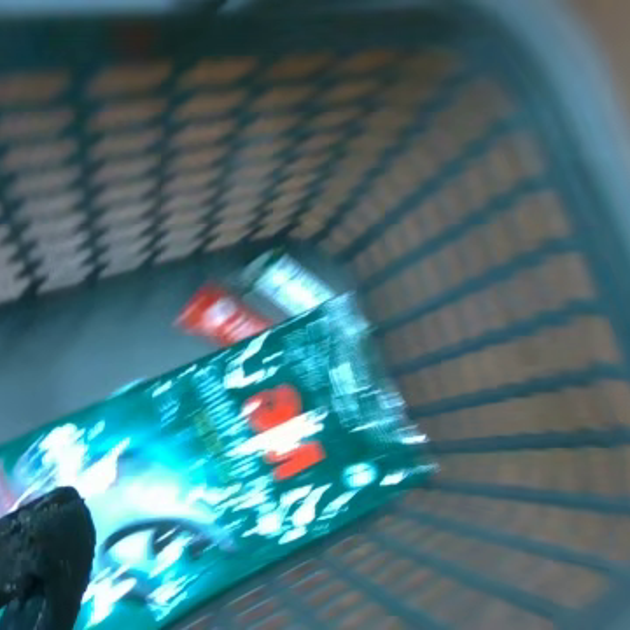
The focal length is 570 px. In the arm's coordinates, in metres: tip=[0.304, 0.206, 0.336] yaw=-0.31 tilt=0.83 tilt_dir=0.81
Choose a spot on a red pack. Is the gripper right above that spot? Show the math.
Red pack: pixel (216, 317)
Where the gripper would land: (179, 484)
Error right in the image: about 0.018 m
Error up in the image: about 0.115 m
Image right, in the arm's axes = (cos(yaw), sin(yaw)) = (cos(-0.31), sin(-0.31)) = (0.952, -0.305)
Image up, in the arm's axes = (-sin(yaw), cos(yaw)) = (0.305, 0.952)
Move = error right * image right + error up * image up = 0.018 * (0.952, -0.305) + 0.115 * (0.305, 0.952) = (0.052, 0.104) m
Target = tip + move = (0.304, 0.206) + (0.052, 0.104) = (0.356, 0.310) m
Distance to move = sqrt(0.052^2 + 0.104^2) = 0.116 m
Lined up (within 0.02 m)? 0.116 >= 0.02, so no
